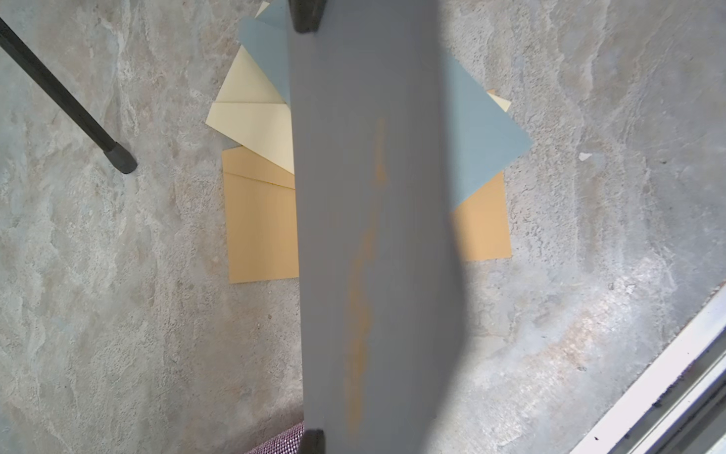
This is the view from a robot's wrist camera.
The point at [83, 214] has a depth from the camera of 29.9 cm.
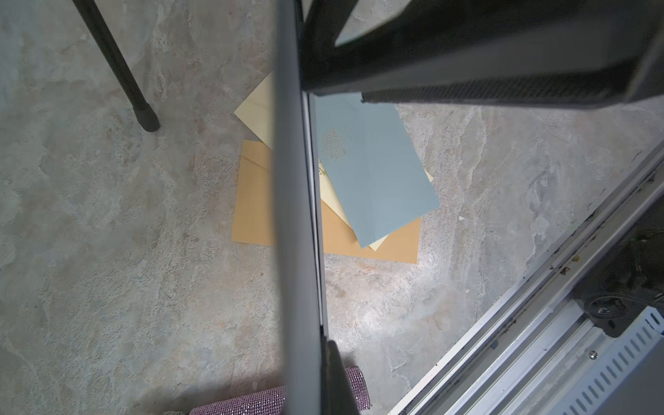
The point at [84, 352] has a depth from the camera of 24.0 cm.
